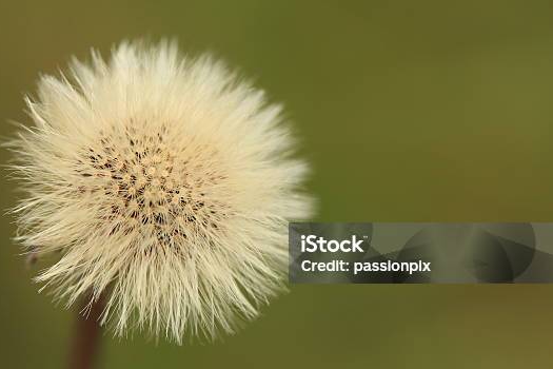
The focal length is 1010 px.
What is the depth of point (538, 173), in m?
0.14
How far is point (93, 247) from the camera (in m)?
0.10
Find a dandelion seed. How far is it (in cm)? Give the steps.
Location: (159, 190)
Edge pixels: (47, 76), (264, 302)
Span in the image = sqrt((264 - 47)^2 + (302 - 76)^2) = 313 px
Actual span: about 3.3 cm
Depth = focal length * actual span / span in the image = 1010 * 3.3 / 313 = 10.6 cm
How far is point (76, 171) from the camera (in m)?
0.10
